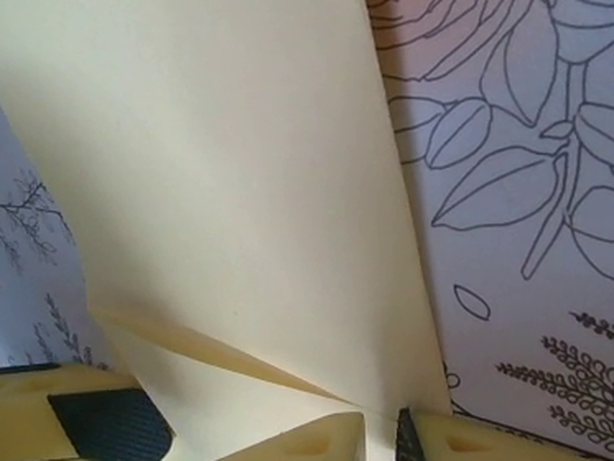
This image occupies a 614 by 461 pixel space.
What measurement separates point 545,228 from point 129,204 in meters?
0.082

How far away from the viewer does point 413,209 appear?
0.257 feet

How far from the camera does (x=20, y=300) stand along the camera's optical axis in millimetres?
188

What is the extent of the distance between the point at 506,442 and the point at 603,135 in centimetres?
4.0

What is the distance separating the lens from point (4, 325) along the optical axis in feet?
0.676

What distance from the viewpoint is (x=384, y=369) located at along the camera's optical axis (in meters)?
0.092

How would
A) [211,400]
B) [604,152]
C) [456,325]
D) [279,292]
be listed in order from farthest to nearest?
1. [211,400]
2. [279,292]
3. [456,325]
4. [604,152]

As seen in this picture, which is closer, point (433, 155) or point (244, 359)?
point (433, 155)

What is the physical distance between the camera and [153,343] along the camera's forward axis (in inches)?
5.34

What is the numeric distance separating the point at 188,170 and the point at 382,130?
4.0 cm

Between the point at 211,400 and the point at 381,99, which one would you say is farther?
the point at 211,400

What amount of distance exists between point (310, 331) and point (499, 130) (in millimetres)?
47

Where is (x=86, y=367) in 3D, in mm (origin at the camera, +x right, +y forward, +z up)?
(-53, 165, -33)

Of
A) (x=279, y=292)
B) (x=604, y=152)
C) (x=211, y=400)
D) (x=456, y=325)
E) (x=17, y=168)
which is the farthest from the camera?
(x=17, y=168)

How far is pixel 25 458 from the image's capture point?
0.489 ft

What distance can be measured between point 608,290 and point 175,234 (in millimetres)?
75

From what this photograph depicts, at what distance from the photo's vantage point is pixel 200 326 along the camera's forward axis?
123mm

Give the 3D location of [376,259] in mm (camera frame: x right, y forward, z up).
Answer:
(9, 85, -4)

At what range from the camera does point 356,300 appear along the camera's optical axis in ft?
0.296

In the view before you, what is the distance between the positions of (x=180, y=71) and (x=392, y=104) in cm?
3.8

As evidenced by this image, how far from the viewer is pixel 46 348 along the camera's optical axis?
0.187 metres

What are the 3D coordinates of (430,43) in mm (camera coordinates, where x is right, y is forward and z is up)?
(13, 68, 20)

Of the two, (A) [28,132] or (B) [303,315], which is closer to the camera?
(B) [303,315]
